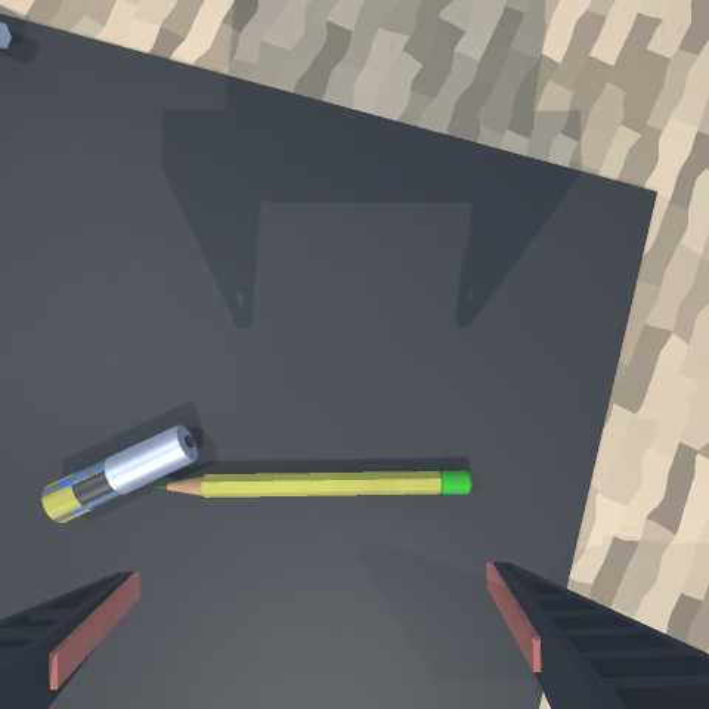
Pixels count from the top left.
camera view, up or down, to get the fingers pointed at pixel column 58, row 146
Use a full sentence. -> To aim directly at pixel column 58, row 146, the end effector must shift, in its own camera frame, up.
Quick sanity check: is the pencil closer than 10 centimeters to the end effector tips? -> yes
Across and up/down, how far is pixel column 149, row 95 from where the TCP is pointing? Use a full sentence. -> For a straight-on approach to pixel column 149, row 95, shift the end effector 7.2 centimeters left and 14.8 centimeters up.
